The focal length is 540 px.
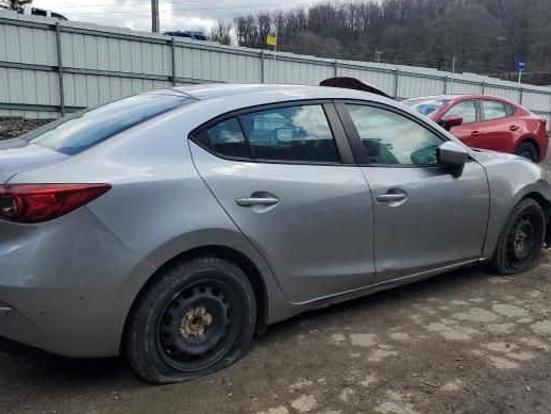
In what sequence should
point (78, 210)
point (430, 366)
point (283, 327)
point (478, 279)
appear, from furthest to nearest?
point (478, 279), point (283, 327), point (430, 366), point (78, 210)

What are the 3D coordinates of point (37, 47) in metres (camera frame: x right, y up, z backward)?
(-5.54, 3.72, -12.47)

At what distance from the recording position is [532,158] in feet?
31.7

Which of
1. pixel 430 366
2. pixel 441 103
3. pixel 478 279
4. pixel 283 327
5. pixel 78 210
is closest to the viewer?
pixel 78 210

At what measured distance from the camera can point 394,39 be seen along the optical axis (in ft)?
196

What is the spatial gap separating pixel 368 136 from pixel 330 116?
30cm

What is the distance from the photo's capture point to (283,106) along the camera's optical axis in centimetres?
312

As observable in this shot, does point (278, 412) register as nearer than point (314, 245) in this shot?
Yes

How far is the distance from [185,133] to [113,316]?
97 centimetres

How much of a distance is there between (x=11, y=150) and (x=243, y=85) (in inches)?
53.4

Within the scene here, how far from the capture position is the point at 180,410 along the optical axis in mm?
2466

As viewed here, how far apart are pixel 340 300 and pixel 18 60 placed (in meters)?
11.6

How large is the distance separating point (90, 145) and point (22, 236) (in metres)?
0.57

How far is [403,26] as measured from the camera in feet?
201

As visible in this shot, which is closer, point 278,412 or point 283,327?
point 278,412

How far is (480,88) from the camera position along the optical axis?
24.5 metres

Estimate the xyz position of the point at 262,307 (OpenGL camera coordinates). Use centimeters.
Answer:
(-7, -56, -299)

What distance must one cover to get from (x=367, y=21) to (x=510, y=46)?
734 inches

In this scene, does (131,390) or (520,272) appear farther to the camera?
(520,272)

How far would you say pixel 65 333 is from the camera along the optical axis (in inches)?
93.2

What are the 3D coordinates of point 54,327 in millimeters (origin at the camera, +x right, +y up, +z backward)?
(-970, -528, -2337)

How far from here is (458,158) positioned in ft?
11.9

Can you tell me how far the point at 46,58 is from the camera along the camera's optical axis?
12.7m
